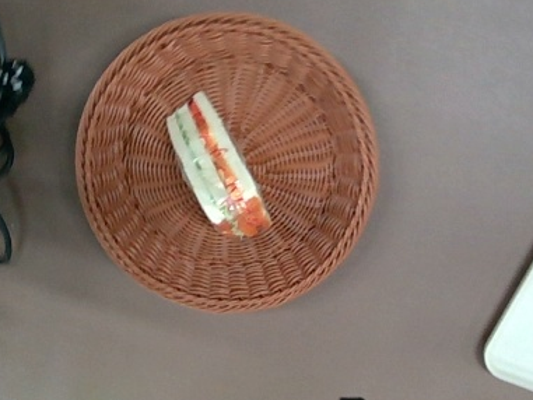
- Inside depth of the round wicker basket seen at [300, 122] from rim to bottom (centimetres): 4.5
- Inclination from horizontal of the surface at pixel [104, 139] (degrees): 62
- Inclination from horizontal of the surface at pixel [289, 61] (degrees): 57
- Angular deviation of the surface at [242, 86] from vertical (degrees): 89
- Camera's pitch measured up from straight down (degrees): 15
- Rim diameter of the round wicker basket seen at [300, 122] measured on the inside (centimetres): 27.3
